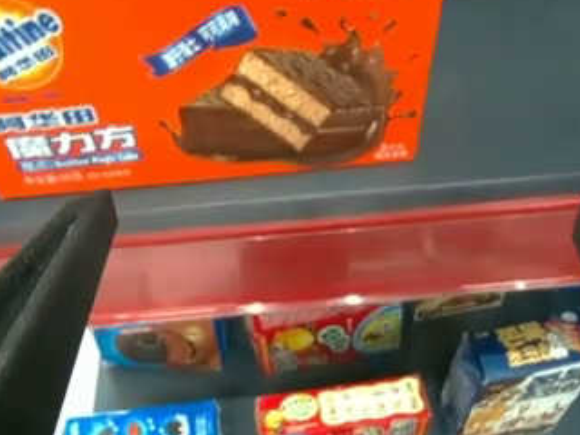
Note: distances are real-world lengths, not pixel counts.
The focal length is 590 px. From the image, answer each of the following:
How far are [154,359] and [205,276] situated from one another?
0.415 metres

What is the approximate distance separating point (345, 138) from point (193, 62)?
0.066 m

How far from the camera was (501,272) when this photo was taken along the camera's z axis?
250 mm

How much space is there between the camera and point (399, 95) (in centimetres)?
22.4

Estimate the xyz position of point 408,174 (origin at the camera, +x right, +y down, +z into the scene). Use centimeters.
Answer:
(4.9, -1.7, 24.4)

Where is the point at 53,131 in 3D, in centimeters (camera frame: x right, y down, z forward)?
(-8.8, -3.2, 22.5)

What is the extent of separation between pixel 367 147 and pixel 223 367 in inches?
17.40

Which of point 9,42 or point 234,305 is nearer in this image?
point 9,42

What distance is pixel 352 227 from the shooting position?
0.780 feet

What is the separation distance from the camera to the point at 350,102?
225 millimetres

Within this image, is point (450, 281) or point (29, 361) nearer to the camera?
point (29, 361)

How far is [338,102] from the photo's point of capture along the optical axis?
0.225 meters

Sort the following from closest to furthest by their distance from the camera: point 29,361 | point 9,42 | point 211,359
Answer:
point 29,361 → point 9,42 → point 211,359

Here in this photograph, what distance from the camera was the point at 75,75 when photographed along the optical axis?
209 millimetres

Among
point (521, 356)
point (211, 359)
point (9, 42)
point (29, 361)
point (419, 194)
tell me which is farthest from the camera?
point (211, 359)

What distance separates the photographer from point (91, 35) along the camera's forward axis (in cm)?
19.8

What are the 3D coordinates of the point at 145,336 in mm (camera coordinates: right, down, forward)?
(-145, 120, 598)

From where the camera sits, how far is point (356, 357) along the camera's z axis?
0.618 meters

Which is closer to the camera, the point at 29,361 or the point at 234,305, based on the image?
the point at 29,361

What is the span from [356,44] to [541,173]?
0.312ft

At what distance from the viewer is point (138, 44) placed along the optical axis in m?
0.203

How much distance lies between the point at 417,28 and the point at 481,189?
7.2 centimetres

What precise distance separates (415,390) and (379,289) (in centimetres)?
29.7
